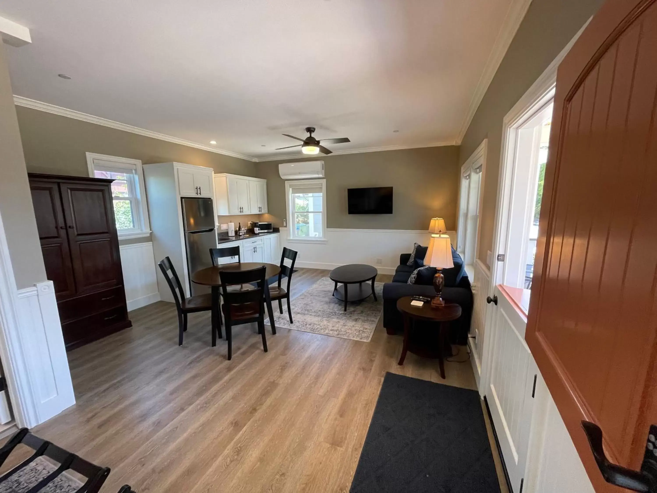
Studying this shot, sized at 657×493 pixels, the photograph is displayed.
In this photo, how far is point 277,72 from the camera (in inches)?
89.6

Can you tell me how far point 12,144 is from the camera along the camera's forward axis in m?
1.73

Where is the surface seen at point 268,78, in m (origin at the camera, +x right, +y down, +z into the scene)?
(-0.55, -1.54, 2.39)

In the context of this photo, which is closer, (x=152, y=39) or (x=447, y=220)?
(x=152, y=39)

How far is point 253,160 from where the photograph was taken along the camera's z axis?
6.30 meters

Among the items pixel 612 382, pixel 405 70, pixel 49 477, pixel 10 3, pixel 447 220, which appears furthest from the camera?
pixel 447 220

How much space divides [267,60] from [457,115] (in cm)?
258

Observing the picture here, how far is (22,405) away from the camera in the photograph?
1.87 metres

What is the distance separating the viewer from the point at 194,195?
4234 mm

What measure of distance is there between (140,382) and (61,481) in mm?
842

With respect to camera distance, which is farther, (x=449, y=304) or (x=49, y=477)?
(x=449, y=304)

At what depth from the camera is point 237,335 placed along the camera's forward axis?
3.18m

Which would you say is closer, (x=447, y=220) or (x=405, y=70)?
(x=405, y=70)

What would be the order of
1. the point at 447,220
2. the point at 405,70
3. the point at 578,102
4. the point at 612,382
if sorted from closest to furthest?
the point at 612,382 < the point at 578,102 < the point at 405,70 < the point at 447,220

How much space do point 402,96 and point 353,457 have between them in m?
3.26

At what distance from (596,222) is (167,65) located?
114 inches

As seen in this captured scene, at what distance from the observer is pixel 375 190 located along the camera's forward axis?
17.9 feet

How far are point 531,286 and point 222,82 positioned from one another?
2854mm

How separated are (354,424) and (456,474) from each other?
26.1 inches

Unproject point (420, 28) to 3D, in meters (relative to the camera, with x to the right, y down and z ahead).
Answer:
(0.62, -1.47, 1.75)

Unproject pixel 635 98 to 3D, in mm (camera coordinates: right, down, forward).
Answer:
(585, -282, 493)

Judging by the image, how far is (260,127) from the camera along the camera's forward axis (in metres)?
3.80

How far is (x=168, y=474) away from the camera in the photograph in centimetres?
154
